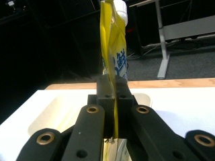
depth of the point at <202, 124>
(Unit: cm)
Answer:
28.9 cm or so.
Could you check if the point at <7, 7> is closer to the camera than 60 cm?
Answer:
no
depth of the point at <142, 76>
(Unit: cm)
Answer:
Depth: 165.0 cm.
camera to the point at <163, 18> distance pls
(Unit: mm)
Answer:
The point at <163, 18> sits about 1822 mm away.
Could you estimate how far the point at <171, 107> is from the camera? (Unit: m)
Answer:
Depth: 0.343 m.
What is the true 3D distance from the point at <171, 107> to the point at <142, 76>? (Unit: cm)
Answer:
That's roughly 133.3 cm.
